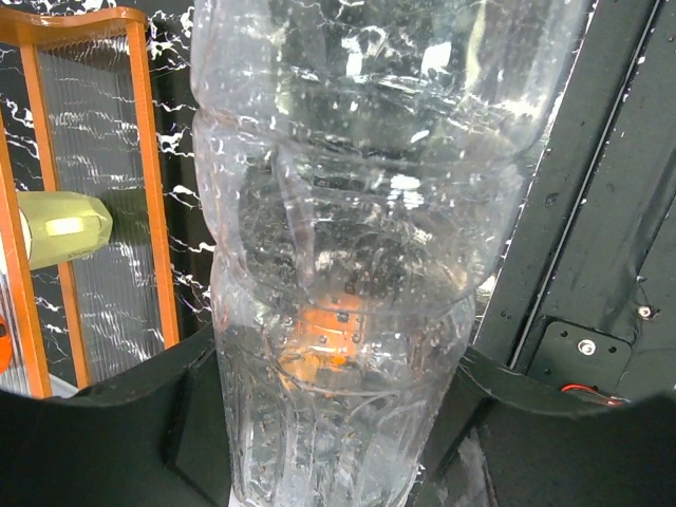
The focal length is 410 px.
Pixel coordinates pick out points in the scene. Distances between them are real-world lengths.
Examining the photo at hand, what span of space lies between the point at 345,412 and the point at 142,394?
41 millimetres

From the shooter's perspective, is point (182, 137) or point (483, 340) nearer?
point (483, 340)

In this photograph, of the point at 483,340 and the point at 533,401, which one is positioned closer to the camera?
the point at 533,401

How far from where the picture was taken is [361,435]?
3.58 inches

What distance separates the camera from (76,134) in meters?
0.520

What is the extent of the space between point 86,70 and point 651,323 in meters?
0.658

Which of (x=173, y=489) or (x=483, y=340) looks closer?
(x=173, y=489)

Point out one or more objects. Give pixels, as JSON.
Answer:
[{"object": "clear bottle", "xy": [349, 265]}]

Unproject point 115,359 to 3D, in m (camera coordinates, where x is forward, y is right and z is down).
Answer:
(0.578, -0.317, 0.145)

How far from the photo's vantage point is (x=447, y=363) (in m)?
0.093

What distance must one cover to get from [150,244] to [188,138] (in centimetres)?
14.3

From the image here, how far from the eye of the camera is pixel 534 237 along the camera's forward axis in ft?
1.216

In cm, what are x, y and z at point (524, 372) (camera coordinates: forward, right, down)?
(38.9, 17.6, 10.9)

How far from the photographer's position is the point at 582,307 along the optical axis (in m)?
0.363

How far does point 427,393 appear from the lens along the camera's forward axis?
0.093m

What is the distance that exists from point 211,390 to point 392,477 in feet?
0.158

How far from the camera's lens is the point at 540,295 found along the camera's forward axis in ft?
1.240

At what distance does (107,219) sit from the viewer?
49.4 cm
